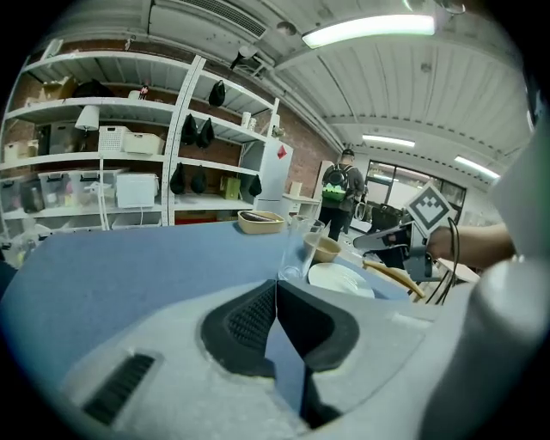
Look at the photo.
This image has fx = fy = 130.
- depth check: the point at 335,108 vs the point at 369,199, which is farther
Reply in plain English.
- It's the point at 369,199.
- Depth to the point at 293,169, please. Reply in plain English.
- Roughly 2.91m.
- What distance is the point at 331,108 from the camera at? Reply in plain English.
- Its depth is about 2.32m.
- Camera distance of the point at 227,204? Reply in plain English.
- Depth: 1.40m.
- Is the point at 310,108 nearer the camera than the point at 263,106 is? Reply YES or NO.
- NO
- The point at 335,108 is how far from the point at 369,199? Reply in plain English.
- I'd say 3.16m.
